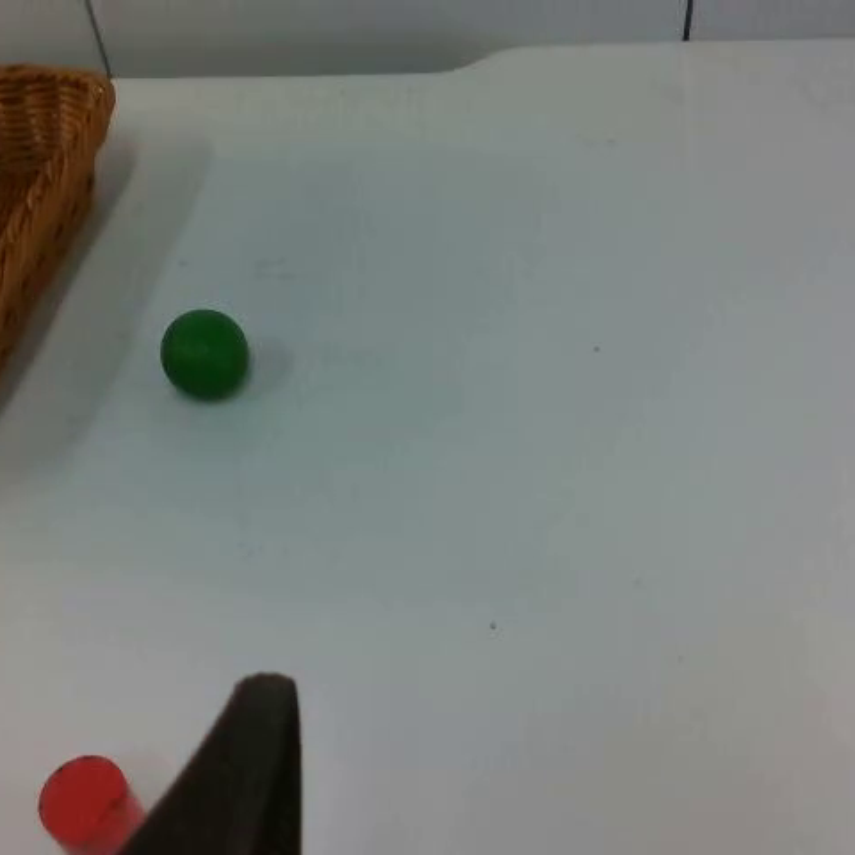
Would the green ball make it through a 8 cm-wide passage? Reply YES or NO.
YES.
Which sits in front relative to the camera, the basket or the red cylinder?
The red cylinder is nearer.
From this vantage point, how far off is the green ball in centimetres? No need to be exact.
It's roughly 52 cm from the lens.
